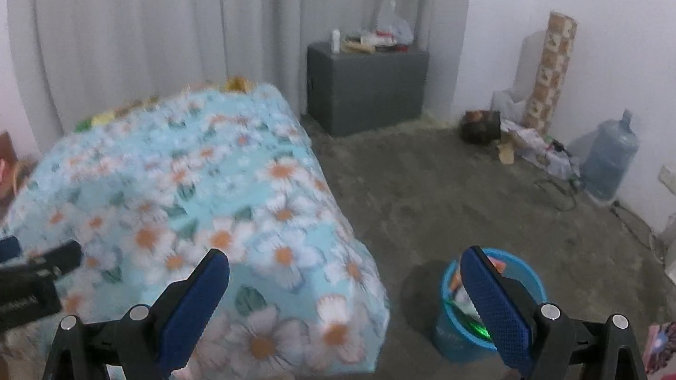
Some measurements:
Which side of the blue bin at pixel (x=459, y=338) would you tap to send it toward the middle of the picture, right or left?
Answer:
right
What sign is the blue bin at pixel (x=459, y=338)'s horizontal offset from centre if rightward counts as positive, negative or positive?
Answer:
positive
